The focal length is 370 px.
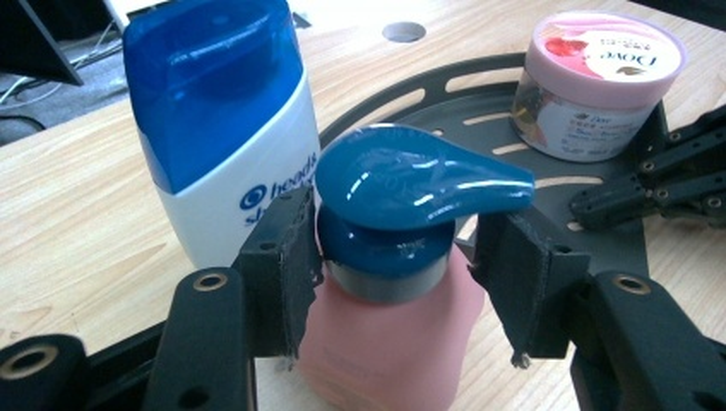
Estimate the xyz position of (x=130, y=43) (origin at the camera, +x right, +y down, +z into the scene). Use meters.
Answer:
(-0.059, -0.041, 0.094)

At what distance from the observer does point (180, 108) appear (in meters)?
0.09

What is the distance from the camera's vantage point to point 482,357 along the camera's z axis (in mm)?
199

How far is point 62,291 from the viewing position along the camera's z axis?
0.769ft

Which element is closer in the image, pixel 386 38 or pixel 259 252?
pixel 259 252

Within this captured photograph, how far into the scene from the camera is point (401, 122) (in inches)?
12.36

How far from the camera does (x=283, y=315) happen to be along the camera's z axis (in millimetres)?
73

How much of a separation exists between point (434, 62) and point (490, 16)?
12.4 centimetres

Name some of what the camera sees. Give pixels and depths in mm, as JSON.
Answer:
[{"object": "shelf", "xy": [480, 95], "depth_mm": 332}]

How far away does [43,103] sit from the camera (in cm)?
141.5

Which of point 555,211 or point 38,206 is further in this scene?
point 38,206

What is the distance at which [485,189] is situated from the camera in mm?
76

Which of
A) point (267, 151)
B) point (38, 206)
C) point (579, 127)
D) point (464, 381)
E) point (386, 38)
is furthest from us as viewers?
point (386, 38)

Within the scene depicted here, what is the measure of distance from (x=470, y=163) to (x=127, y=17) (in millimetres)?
1642

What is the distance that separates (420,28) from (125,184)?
34.3cm

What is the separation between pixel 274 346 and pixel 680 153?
9.84 inches

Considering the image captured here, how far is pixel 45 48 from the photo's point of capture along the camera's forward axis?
1.19 metres

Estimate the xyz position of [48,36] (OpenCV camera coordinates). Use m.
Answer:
(-1.001, -0.539, 1.176)
